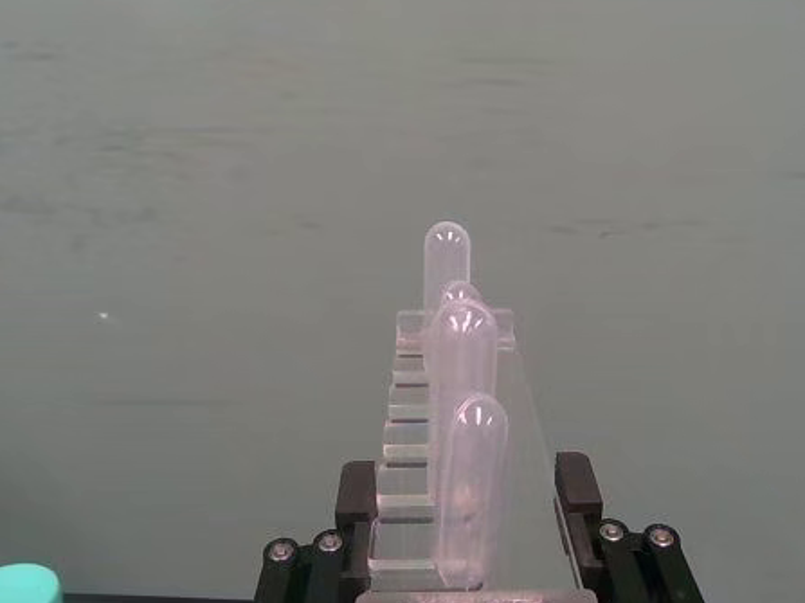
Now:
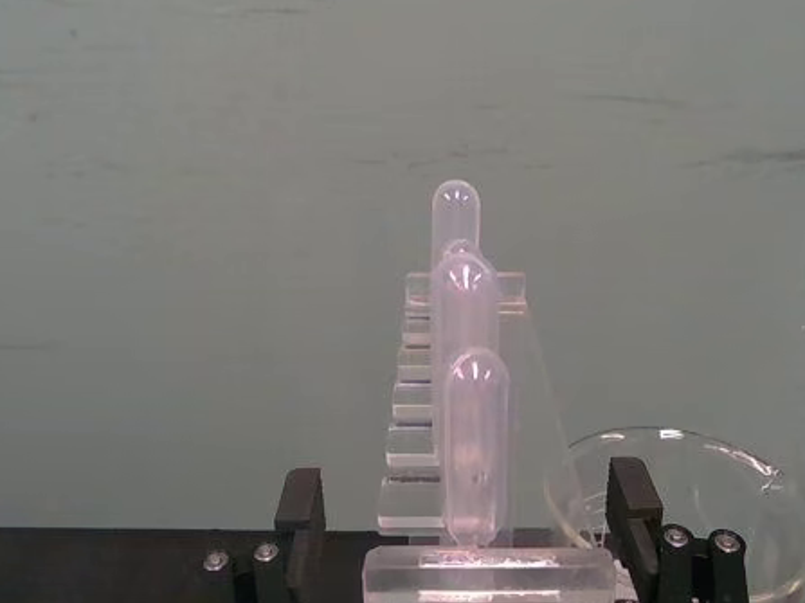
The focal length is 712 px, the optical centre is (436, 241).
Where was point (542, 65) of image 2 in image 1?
[746, 144]
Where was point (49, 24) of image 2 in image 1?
[267, 86]
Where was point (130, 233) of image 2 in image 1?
[319, 292]
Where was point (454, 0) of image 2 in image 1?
[668, 79]
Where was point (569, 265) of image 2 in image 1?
[753, 336]
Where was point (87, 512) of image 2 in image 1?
[231, 573]
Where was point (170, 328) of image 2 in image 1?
[346, 388]
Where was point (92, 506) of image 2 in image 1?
[237, 568]
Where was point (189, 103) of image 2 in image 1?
[398, 167]
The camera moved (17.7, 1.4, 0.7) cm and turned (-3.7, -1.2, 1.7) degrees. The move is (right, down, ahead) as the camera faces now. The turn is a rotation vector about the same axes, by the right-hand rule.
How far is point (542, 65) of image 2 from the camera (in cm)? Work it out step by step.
Match in image 1: (746, 144)
Lens distortion: small
With the camera's turn undone = (746, 144) rotated by (3.7, 1.2, -1.7) degrees = (764, 86)
Disparity in x = 764 - 542 = 222 px
Pixels from centre = 764 - 436 = 328 px
Depth = (focal length * move right - pixels from centre * move ahead) / disparity = (712 * 17.7 - 328 * 0.7) / 222 = (12602.4 - 229.6) / 222 = 12372.8 / 222 = 55.7 cm
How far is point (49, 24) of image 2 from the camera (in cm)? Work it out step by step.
Match in image 1: (267, 86)
Lens distortion: small
With the camera's turn undone = (267, 86) rotated by (3.7, 1.2, -1.7) degrees = (275, 43)
Disparity in x = 275 - 49 = 226 px
Pixels from centre = 275 - 436 = -161 px
Depth = (focal length * move right - pixels from centre * move ahead) / disparity = (712 * 17.7 - (-161) * 0.7) / 226 = (12602.4 - (-112.7)) / 226 = 12715.1 / 226 = 56.3 cm
